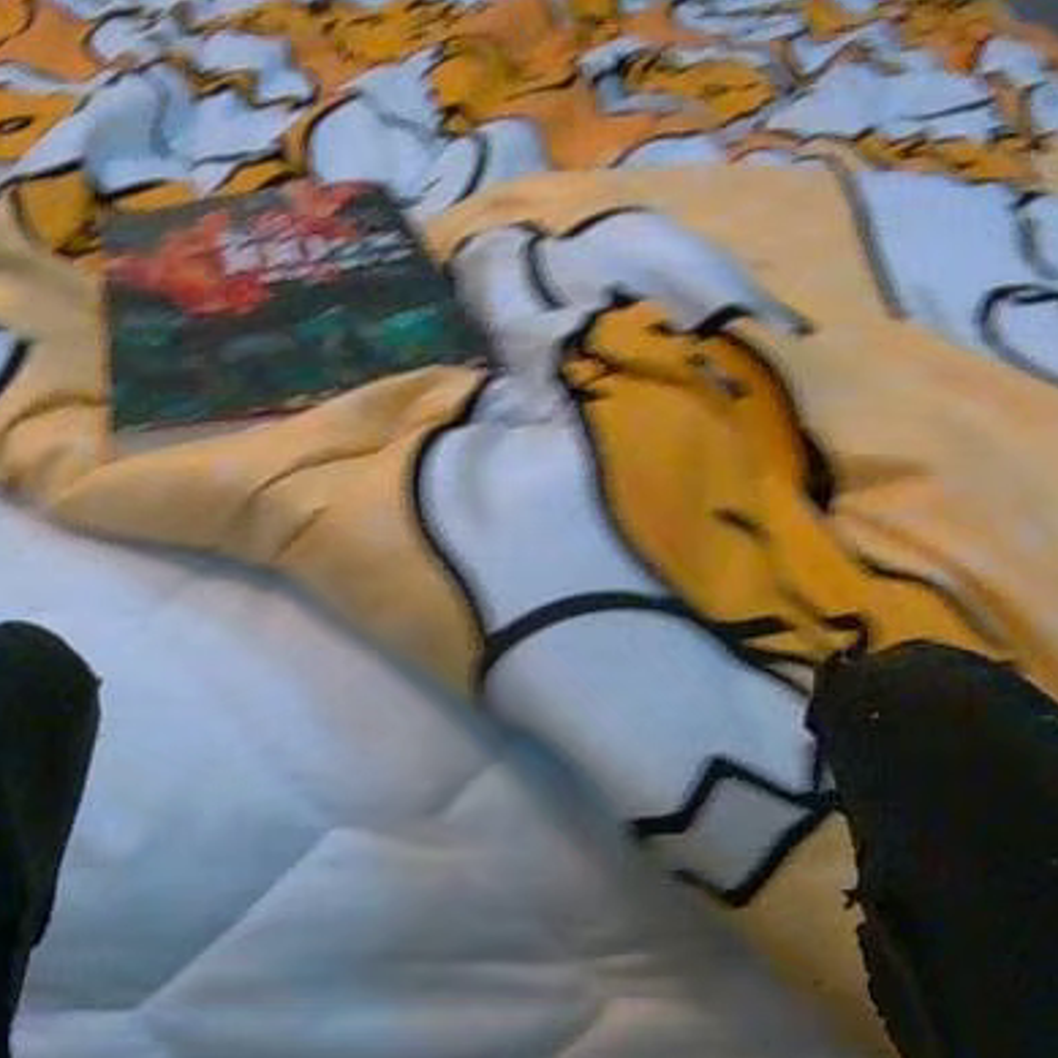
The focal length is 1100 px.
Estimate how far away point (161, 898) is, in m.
0.33
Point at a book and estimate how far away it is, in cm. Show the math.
Position in the image: (278, 303)
Edges: (107, 332), (435, 269)
Apparent span = sqrt((435 - 107)^2 + (332 - 269)^2) = 334 px
Physical span ≈ 13.5 cm
Distance = focal length * physical span / apparent span = 1100 * 13.5 / 334 = 44.5 cm
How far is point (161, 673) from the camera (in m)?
0.34
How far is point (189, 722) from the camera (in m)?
0.34
